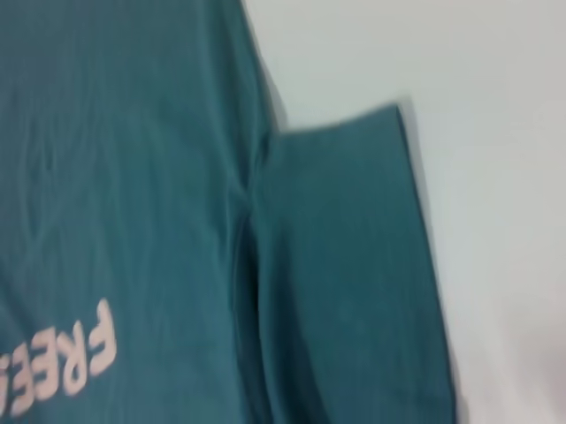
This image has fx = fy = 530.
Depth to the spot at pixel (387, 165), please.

10.1 inches.

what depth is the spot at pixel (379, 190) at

10.1 inches.

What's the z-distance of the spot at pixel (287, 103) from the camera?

12.0 inches.

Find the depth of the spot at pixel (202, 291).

12.4 inches.

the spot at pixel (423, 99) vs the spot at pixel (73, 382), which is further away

The spot at pixel (73, 382).

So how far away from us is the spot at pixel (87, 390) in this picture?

15.0 inches.

